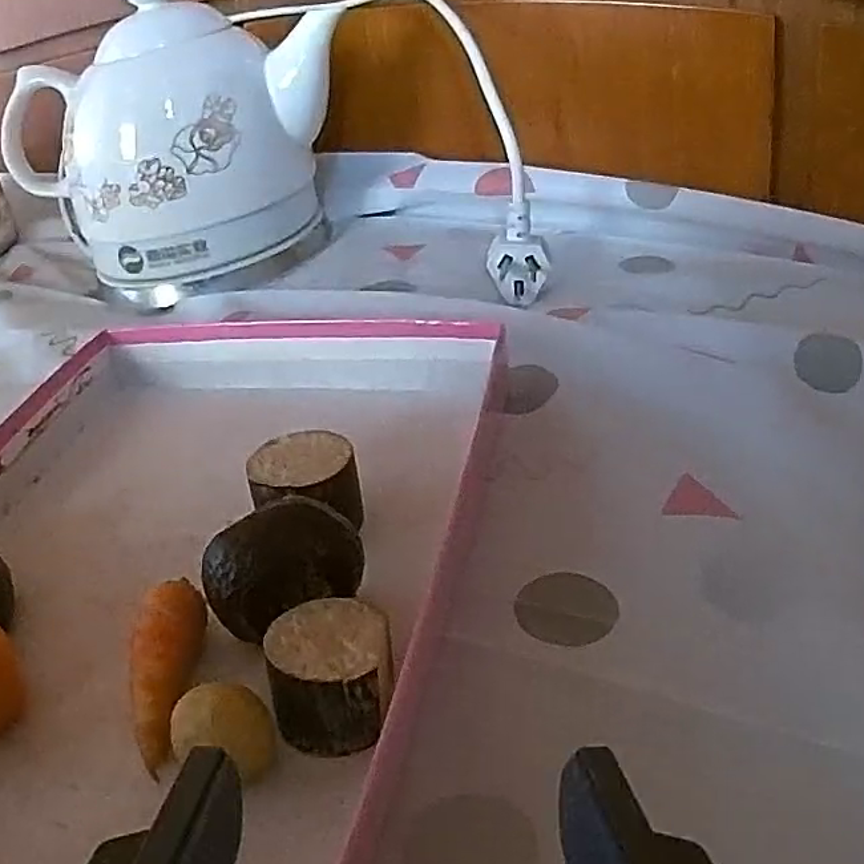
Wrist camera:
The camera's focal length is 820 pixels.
Pulling the small tan round fruit at x=219, y=713 toward the side edge of the photo it's closest to: left or right?
left
Scanning upward from the bottom edge of the image, which of the dark avocado at x=294, y=550 or the small tan round fruit at x=219, y=713 do you hit first?
the small tan round fruit
